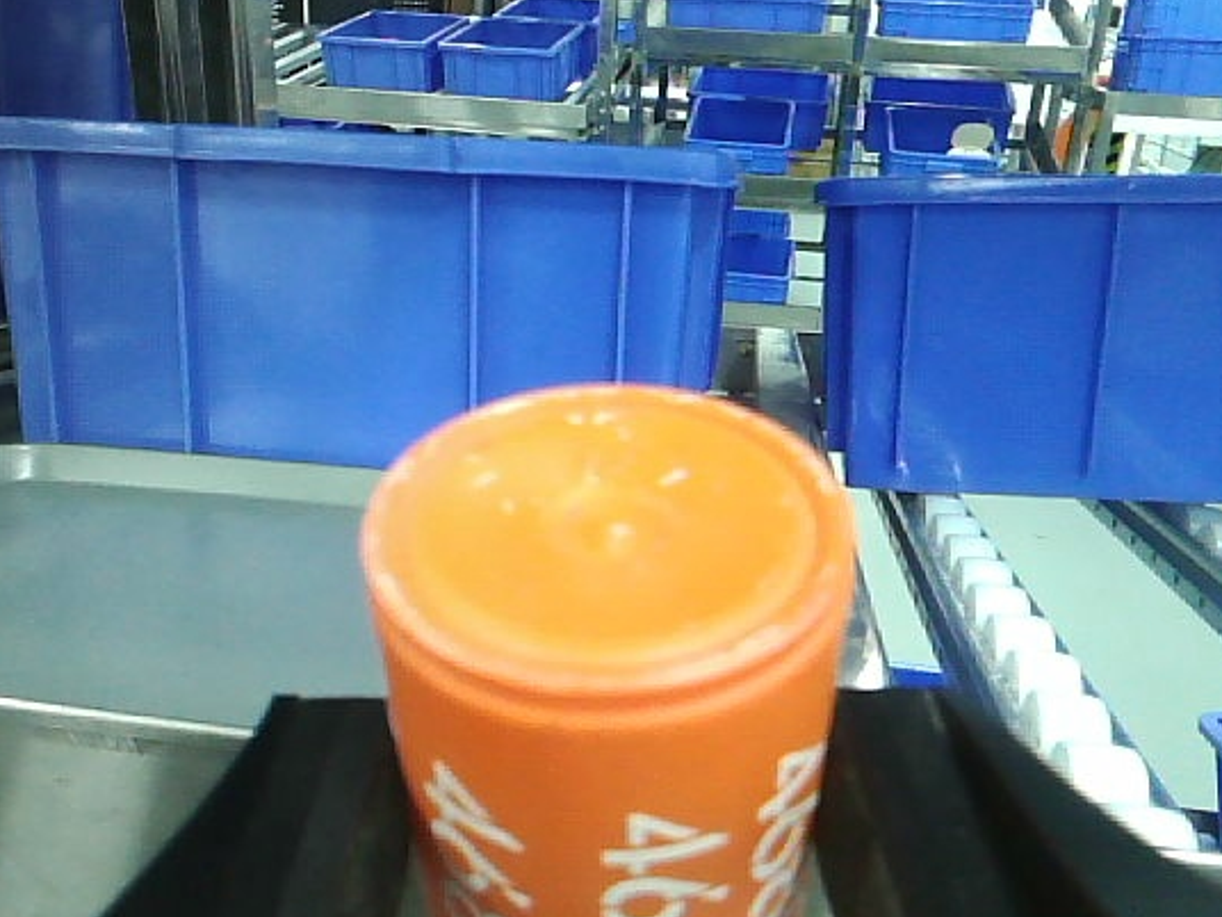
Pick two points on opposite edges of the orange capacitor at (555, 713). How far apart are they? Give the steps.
Real span ≈ 3.8 cm
Endpoints: (388, 713), (833, 713)
Span in the image = 833 - 388 = 445 px
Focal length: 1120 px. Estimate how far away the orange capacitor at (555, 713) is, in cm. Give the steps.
Distance = focal length · real span / span in the image = 1120 · 3.8 / 445 = 9.6 cm
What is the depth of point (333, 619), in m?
0.394
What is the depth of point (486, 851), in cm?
9.3
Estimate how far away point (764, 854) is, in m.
0.096
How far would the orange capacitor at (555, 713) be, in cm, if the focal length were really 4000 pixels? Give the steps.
Distance = focal length · real span / span in the image = 4000 · 3.8 / 445 = 34.2 cm
